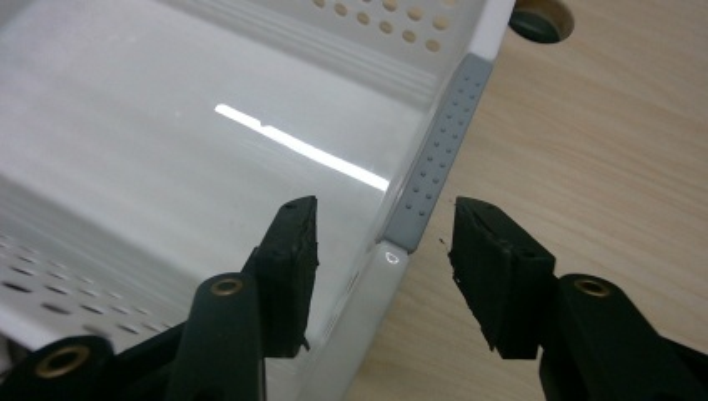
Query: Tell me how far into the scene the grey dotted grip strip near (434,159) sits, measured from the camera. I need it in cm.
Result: ~11.7 centimeters
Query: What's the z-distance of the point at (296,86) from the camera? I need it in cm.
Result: ~22.5 centimeters
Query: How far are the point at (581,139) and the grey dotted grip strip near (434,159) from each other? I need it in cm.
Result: ~15.3 centimeters
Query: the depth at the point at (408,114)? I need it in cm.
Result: ~22.0 centimeters
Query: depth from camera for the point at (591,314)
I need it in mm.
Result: ~60 millimeters
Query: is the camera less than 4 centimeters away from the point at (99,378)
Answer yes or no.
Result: no
